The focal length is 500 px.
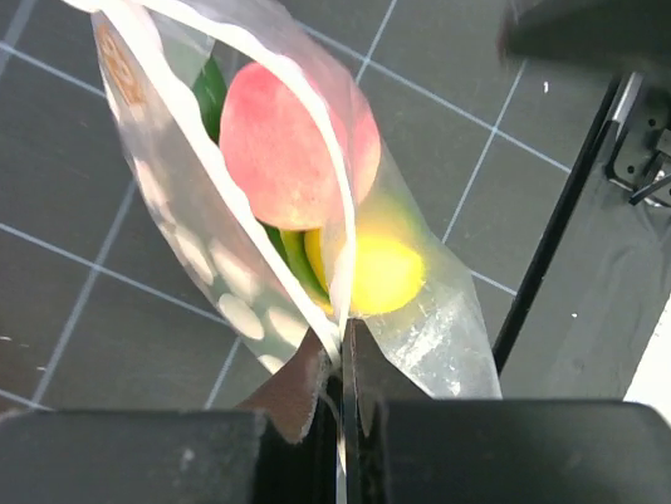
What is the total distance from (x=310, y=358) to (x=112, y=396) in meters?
0.294

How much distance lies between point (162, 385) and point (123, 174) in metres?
0.149

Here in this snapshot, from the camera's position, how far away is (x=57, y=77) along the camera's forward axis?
33.4 cm

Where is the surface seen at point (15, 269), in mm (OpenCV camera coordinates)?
(-215, 12, 335)

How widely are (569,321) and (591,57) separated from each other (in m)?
0.335

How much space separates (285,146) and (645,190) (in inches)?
12.09

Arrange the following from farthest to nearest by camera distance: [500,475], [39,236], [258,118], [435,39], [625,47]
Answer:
1. [435,39]
2. [39,236]
3. [258,118]
4. [625,47]
5. [500,475]

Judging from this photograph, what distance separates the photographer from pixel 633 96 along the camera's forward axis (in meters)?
0.375

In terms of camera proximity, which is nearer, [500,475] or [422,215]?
[500,475]

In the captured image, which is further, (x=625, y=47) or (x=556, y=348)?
(x=556, y=348)

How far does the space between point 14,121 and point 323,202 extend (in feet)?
0.808

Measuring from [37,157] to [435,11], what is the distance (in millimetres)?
295

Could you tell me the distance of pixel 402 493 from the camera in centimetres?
3.1

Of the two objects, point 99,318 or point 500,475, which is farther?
point 99,318

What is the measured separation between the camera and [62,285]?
0.338 m

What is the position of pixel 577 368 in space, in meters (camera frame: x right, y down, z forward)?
(0.191, 0.092, 0.379)

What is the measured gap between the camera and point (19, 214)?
0.334 m

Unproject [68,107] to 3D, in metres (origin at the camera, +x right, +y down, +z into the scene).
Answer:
(-0.178, -0.097, 0.335)

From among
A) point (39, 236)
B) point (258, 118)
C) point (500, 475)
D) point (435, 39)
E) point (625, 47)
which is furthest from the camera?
point (435, 39)

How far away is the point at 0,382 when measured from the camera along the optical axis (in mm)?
336

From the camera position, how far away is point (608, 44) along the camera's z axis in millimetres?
81

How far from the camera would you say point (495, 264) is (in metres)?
0.372

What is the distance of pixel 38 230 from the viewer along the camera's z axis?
1.101 feet
